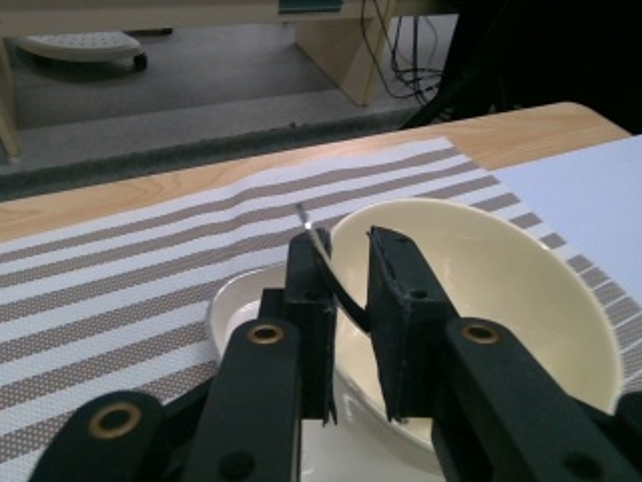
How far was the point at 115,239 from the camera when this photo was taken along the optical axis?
255 mm

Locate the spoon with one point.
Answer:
[332,276]

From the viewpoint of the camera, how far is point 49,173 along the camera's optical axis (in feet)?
3.743

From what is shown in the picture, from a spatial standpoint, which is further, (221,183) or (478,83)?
(478,83)

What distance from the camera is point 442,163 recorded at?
1.179 feet

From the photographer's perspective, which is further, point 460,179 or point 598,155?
point 598,155

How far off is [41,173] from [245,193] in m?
1.103

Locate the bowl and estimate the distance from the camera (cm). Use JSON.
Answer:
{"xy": [498, 292], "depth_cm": 21.5}

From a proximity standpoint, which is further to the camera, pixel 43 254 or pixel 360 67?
pixel 360 67

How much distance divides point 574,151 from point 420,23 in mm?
1523

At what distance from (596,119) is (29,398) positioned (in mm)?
587

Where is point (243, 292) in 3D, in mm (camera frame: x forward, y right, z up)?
(231, -41, -27)

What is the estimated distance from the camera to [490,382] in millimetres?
61

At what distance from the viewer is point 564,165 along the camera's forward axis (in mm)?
387

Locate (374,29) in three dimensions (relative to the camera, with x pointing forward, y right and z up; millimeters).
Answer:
(1482, 179, 719)

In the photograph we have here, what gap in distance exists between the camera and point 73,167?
1.172 meters

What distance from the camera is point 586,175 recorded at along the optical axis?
382mm

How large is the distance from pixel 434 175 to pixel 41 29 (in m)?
1.112

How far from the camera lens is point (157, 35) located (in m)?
1.787
